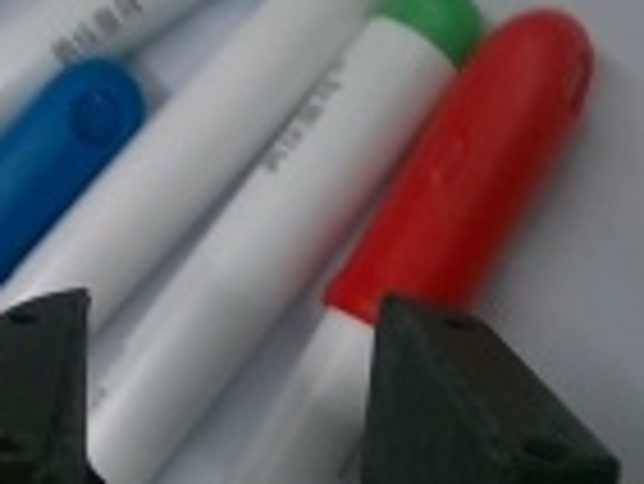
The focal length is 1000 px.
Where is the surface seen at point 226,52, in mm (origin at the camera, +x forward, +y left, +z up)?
(146, 14, 28)

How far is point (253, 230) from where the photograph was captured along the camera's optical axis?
0.136 meters

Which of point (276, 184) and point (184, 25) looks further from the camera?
point (184, 25)

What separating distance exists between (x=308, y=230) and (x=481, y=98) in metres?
0.028

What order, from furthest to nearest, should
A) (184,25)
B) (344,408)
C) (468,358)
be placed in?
(184,25), (344,408), (468,358)

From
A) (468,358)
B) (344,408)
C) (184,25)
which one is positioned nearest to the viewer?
(468,358)

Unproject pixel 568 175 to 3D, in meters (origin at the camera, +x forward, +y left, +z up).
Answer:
(0.143, -0.032, 0.009)

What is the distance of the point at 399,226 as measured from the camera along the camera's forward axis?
13.3 centimetres

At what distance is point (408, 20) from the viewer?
14.3 cm

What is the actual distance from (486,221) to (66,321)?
6.1cm

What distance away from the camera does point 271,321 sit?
138mm

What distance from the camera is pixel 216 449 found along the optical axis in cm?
14.0

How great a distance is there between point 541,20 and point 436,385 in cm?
6.7

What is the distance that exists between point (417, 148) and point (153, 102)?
45 mm

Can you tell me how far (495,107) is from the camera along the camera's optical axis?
13.5 cm

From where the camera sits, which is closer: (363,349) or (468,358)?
(468,358)

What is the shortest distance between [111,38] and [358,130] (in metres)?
0.043

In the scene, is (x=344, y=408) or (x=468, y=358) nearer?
(x=468, y=358)

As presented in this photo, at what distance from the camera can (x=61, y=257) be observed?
14.0cm

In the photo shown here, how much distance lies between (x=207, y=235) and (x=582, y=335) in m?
0.051

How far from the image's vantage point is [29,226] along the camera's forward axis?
0.146 meters

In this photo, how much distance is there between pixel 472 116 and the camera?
0.135m

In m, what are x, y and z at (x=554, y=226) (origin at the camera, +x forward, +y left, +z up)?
(0.141, -0.030, 0.002)
